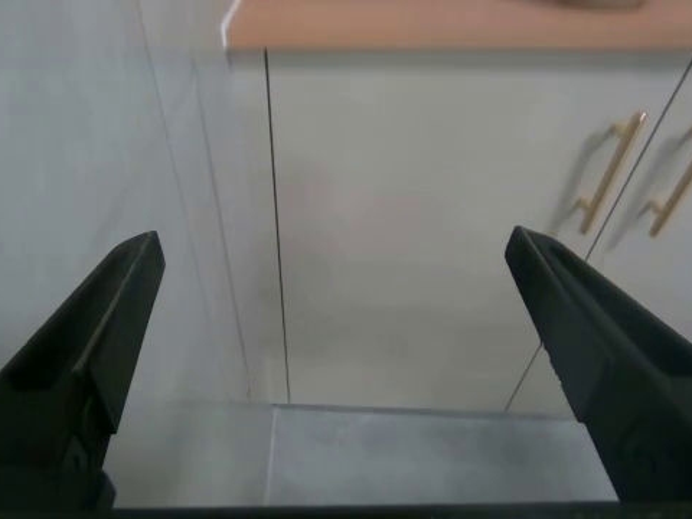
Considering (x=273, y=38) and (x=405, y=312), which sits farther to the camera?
(x=405, y=312)

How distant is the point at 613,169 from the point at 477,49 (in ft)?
0.636

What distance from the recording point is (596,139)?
1.527ft

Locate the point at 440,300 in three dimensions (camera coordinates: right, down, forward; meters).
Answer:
(0.118, 0.052, 0.605)

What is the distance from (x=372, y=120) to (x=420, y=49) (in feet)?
0.233

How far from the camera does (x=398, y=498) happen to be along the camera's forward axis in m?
0.822

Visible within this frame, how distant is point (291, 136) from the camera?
0.441 meters

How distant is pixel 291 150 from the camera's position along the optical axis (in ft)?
1.477

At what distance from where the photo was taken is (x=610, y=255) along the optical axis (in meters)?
0.571

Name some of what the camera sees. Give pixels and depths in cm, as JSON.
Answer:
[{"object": "white cabinet door", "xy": [420, 232], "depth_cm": 52.9}]

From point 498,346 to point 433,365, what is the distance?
0.094 meters

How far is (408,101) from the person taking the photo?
1.399 ft

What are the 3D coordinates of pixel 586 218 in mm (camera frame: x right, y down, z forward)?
(256, -44, 526)

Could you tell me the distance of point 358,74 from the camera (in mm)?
408

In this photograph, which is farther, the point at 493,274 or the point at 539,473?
the point at 539,473

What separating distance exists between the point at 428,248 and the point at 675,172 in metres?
0.252

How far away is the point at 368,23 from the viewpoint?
37.9 cm

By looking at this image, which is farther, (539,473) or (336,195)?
(539,473)
